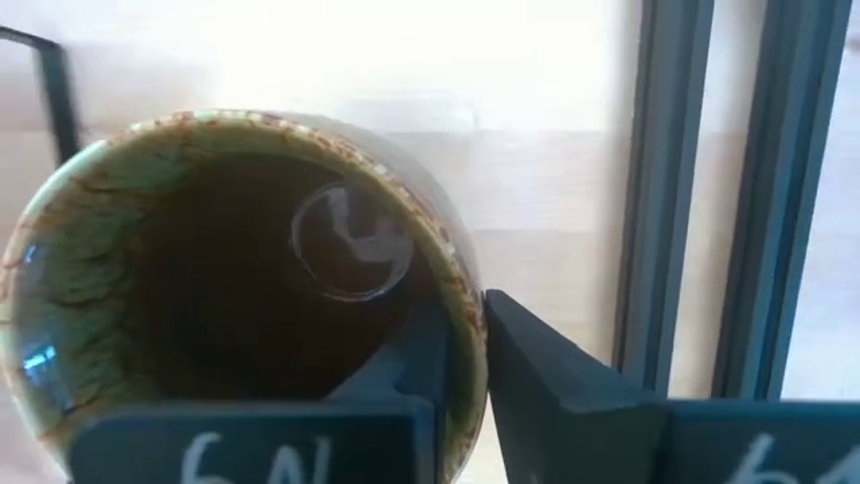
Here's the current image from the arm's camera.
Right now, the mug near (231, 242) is 8.6 centimetres from the gripper tips.
